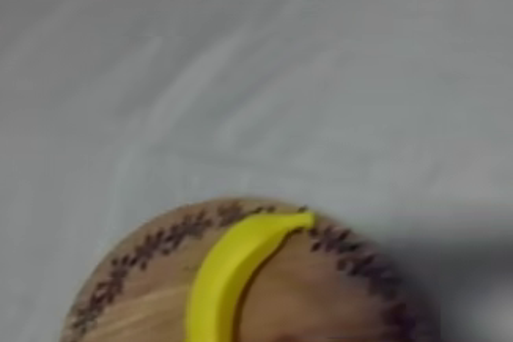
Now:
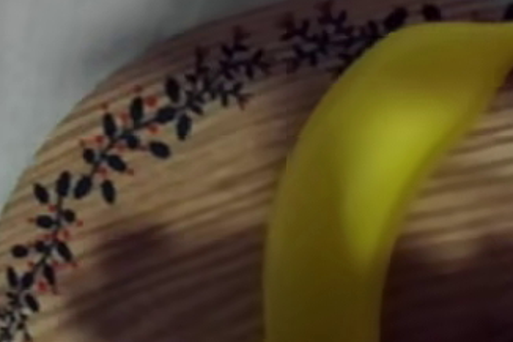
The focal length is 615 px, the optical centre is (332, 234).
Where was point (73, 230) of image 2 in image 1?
[125, 279]
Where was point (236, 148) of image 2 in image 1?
[194, 255]
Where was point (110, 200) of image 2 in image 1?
[143, 269]
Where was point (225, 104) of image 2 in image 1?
[193, 237]
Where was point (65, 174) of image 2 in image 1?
[126, 255]
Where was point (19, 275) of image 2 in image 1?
[97, 296]
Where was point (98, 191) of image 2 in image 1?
[139, 265]
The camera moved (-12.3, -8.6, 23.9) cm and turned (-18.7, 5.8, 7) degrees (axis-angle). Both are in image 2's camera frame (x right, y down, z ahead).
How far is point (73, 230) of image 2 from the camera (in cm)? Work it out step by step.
Same point in image 1: (125, 279)
Lens distortion: too large to triangulate
Depth ≈ 18.8 cm
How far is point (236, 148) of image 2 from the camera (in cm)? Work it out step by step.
Same point in image 1: (194, 255)
Lens distortion: small
With the camera's turn undone = (194, 255) rotated by (18.7, -5.8, -7) degrees = (111, 69)
Disparity in x = 111 − 236 = -125 px
Pixels from centre = 111 − 332 = -221 px
Depth = (focal length × move right − pixels from centre × move ahead) / disparity = (615 × (-12.3) − (-221) × 23.9) / (-125) = (-7564.5 − (-5281.9)) / (-125) = -2282.6 / (-125) = 18.3 cm
